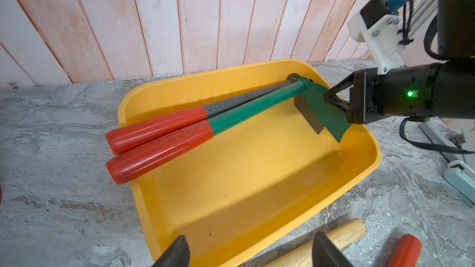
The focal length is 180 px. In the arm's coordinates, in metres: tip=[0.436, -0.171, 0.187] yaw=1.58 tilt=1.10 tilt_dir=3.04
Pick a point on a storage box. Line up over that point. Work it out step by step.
Storage box: at (247, 190)
Going straight down, the gripper lands at: (228, 257)
Offset right in the image ≈ 0.031 m
Offset up in the image ≈ 0.087 m
Image right, in the arm's axes = (cos(yaw), sin(yaw)) = (cos(1.58), sin(1.58)) = (-0.009, 1.000)
Image up, in the arm's axes = (-sin(yaw), cos(yaw)) = (-1.000, -0.009)
Move = offset right × image right + offset up × image up = 0.031 × (-0.009, 1.000) + 0.087 × (-1.000, -0.009) = (-0.087, 0.030) m
New position = tip + move = (0.436, -0.171) + (-0.087, 0.030) = (0.349, -0.141) m
Distance to move = √((-0.087)² + 0.030²) = 0.092 m
Lined up to begin with (within 0.02 m)? 0.092 ≥ 0.02, so no
